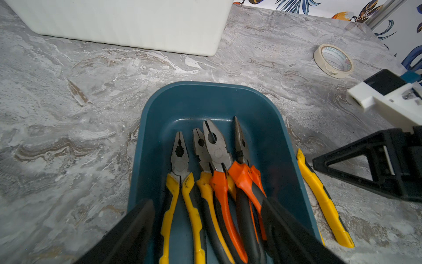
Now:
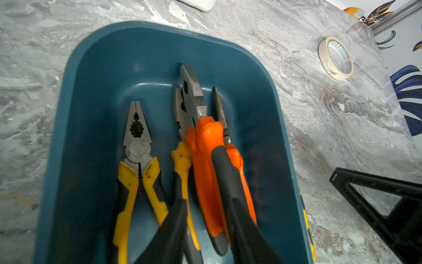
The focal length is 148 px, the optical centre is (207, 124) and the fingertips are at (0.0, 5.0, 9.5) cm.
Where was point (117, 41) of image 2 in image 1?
[162, 96]
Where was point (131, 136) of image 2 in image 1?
[176, 156]
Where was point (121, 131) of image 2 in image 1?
[168, 154]
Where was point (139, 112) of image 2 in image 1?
[181, 139]
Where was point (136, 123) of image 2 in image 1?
[179, 147]
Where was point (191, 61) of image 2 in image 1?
[212, 101]
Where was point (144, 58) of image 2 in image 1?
[180, 103]
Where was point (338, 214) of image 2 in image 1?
[373, 204]
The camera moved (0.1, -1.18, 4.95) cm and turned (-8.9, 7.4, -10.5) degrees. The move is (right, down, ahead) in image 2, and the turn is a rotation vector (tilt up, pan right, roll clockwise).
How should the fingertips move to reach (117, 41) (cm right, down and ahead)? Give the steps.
Match in image 1: (162, 96)
Lens distortion: small
With the camera's turn undone = (162, 96) rotated by (8.9, -7.4, 10.5) degrees = (146, 59)
Parallax in x = 146 - 117 = 29 px
Pixels from centre = 146 - 207 = -61 px
Depth = (focal length × move right - pixels from centre × move ahead) / parallax = (148 × 0.1 - (-61) × 4.95) / 29 = (14.8 - (-301.95)) / 29 = 316.75 / 29 = 10.9 cm
Right of the camera ≈ -6.7 cm
Down from the camera ≈ -5.7 cm
From the fingertips = (right, down, depth) - fingertips = (-6.7, -5.7, 10.9) - (0.0, 5.0, 9.5) = (-6.7, -10.7, 1.4) cm
Would the fingertips close on that exact spot? no
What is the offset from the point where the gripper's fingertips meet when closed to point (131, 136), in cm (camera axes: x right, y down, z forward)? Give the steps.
Match in image 1: (176, 156)
Lens distortion: small
With the camera's turn undone = (176, 156) rotated by (8.9, -7.4, 10.5) degrees = (153, 125)
Parallax in x = 153 - 131 = 22 px
Pixels from centre = 153 - 207 = -54 px
Depth = (focal length × move right - pixels from centre × move ahead) / parallax = (148 × 0.1 - (-54) × 4.95) / 22 = (14.8 - (-267.3)) / 22 = 282.1 / 22 = 12.8 cm
Right of the camera = (x - centre x) × depth / focal length = (131 - 207) × 12.8 / 148 = -6.6 cm
Down from the camera = (y - centre y) × depth / focal length = (136 - 124) × 12.8 / 148 = 1.0 cm
From the fingertips = (right, down, depth) - fingertips = (-6.6, 1.0, 12.8) - (0.0, 5.0, 9.5) = (-6.6, -4.0, 3.3) cm
Would the fingertips close on that exact spot? no
